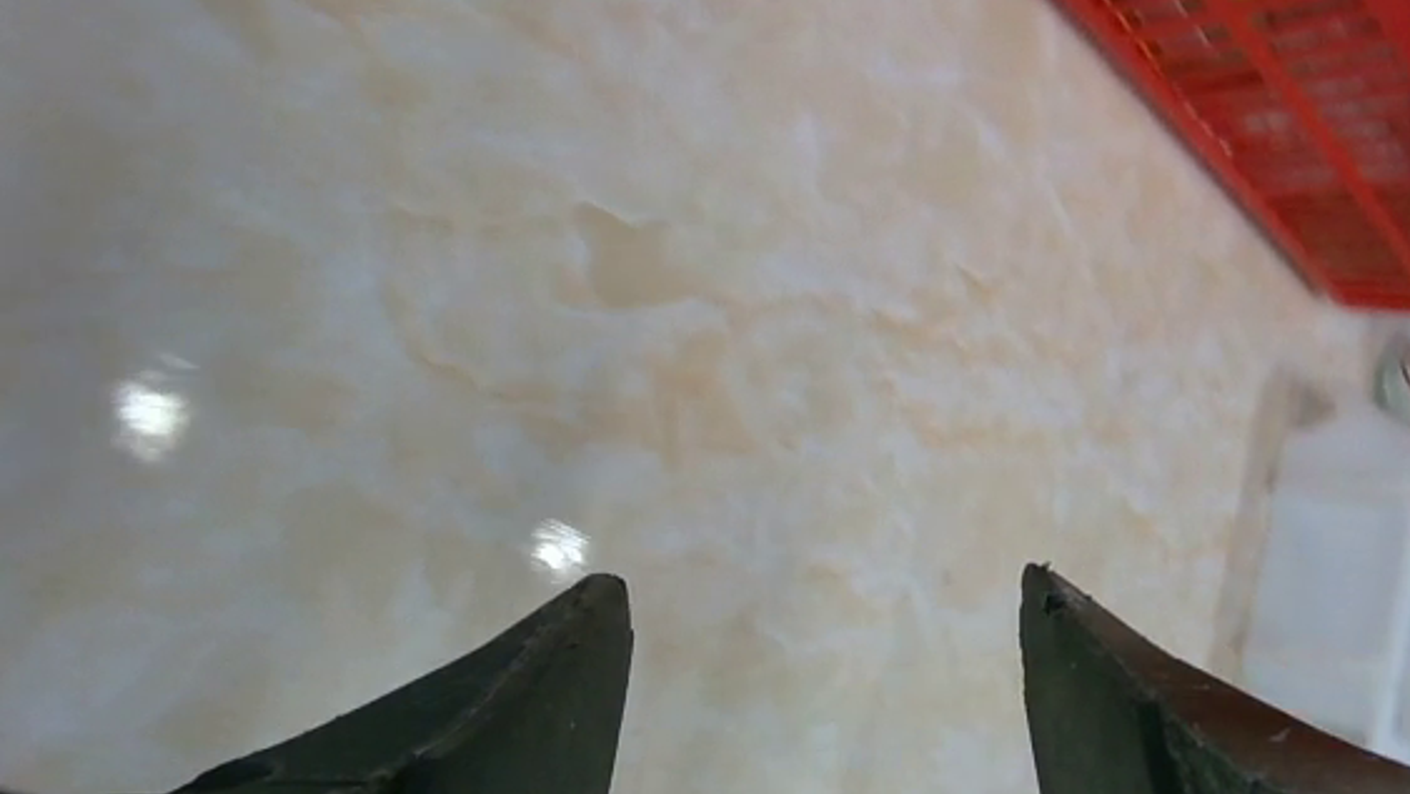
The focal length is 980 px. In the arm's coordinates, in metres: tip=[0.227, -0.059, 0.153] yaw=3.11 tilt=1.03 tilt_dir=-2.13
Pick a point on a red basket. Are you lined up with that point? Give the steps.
Red basket: at (1371, 41)
Going straight down, the gripper lands at: (484, 527)
Offset right in the image ≈ 0.272 m
Offset up in the image ≈ 0.160 m
Image right, in the arm's axes = (cos(yaw), sin(yaw)) = (cos(3.11), sin(3.11)) = (-1.000, 0.032)
Image up, in the arm's axes = (-sin(yaw), cos(yaw)) = (-0.032, -1.000)
Move = offset right × image right + offset up × image up = 0.272 × (-1.000, 0.032) + 0.160 × (-0.032, -1.000) = (-0.277, -0.151) m
Target = tip + move = (0.227, -0.059) + (-0.277, -0.151) = (-0.050, -0.210) m
Distance to move = √((-0.277)² + (-0.151)²) = 0.315 m
Lined up (within 0.02 m)? 0.315 ≥ 0.02, so no
